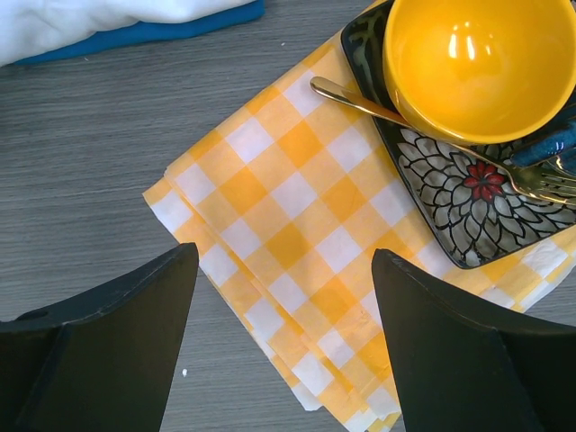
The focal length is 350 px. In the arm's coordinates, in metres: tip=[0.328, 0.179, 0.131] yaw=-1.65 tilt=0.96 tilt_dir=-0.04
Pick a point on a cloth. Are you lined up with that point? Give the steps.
Cloth: at (289, 195)
Going straight down, the gripper lands at: (293, 252)
Offset right in the picture ~ -0.003 m
Offset up in the picture ~ 0.040 m
Picture right, in the arm's axes = (cos(yaw), sin(yaw)) = (cos(-1.65), sin(-1.65)) = (-0.079, -0.997)
Picture up, in the arm's axes = (-sin(yaw), cos(yaw)) = (0.997, -0.079)
Move = offset right * picture right + offset up * picture up = -0.003 * (-0.079, -0.997) + 0.040 * (0.997, -0.079) = (0.040, 0.000) m
New position = tip + move = (0.328, 0.179) + (0.040, 0.000) = (0.368, 0.179) m
Length of the move = sqrt(0.040**2 + 0.000**2) = 0.040 m
Lined up (within 0.02 m)? 0.040 >= 0.02, so no
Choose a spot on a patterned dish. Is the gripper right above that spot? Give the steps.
Patterned dish: at (481, 220)
Going straight down, the gripper lands at: (293, 252)
Offset right in the picture ~ 0.131 m
Offset up in the picture ~ 0.023 m
Picture right, in the arm's axes = (cos(yaw), sin(yaw)) = (cos(-1.65), sin(-1.65)) = (-0.079, -0.997)
Picture up, in the arm's axes = (-sin(yaw), cos(yaw)) = (0.997, -0.079)
Move = offset right * picture right + offset up * picture up = 0.131 * (-0.079, -0.997) + 0.023 * (0.997, -0.079) = (0.013, -0.132) m
New position = tip + move = (0.328, 0.179) + (0.013, -0.132) = (0.341, 0.047) m
Length of the move = sqrt(0.013**2 + (-0.132)**2) = 0.133 m
Lined up (within 0.02 m)? 0.133 >= 0.02, so no
